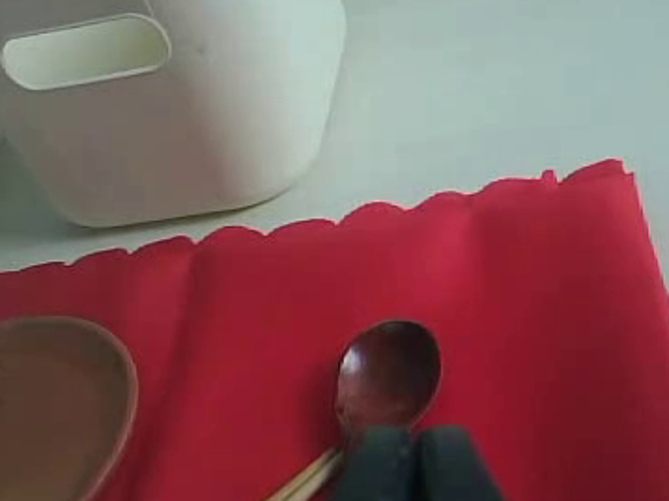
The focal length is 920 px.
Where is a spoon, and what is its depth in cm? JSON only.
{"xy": [391, 372], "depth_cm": 35.4}
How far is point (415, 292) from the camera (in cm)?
39.4
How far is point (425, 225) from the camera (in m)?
0.428
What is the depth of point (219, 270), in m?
0.437
